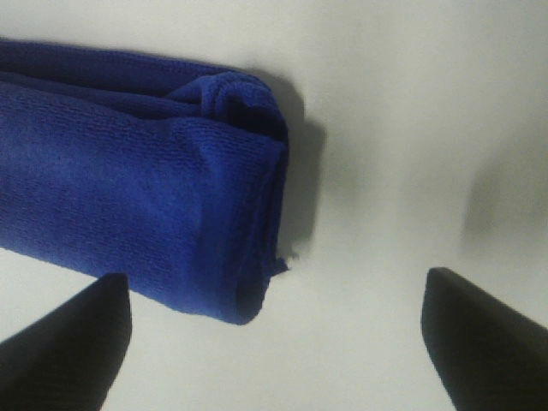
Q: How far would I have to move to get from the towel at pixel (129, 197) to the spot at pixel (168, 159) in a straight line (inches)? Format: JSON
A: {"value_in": 0.9}
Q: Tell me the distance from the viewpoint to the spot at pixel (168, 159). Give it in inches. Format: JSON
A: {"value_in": 5.6}
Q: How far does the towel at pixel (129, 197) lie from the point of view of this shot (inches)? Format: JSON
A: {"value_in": 6.0}
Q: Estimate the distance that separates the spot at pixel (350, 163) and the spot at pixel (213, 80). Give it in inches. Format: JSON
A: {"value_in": 2.3}
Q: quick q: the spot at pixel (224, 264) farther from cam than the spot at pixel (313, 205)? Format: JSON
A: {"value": false}
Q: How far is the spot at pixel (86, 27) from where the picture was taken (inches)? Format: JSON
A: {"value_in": 6.9}
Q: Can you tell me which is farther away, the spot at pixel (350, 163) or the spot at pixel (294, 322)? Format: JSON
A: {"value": "spot at pixel (294, 322)"}
